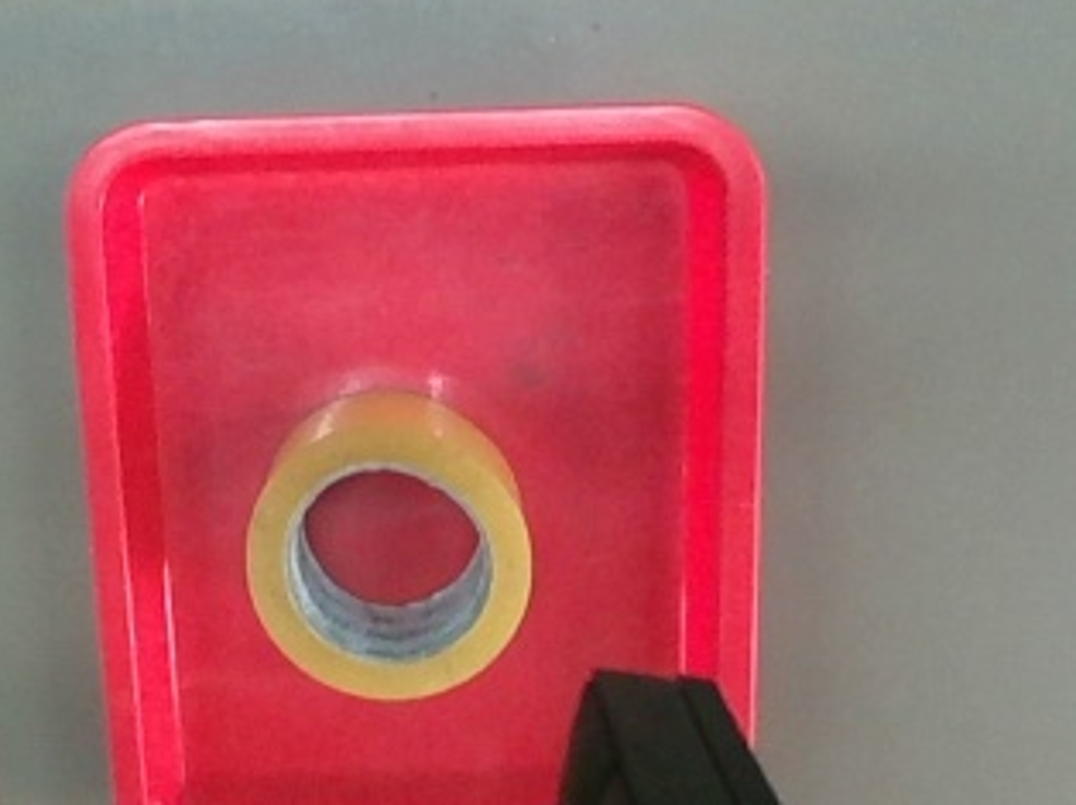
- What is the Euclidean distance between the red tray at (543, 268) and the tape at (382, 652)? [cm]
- 16.6 centimeters
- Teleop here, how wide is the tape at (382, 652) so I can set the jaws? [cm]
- 10.8 centimeters
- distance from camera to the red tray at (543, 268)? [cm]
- 53.6 centimeters
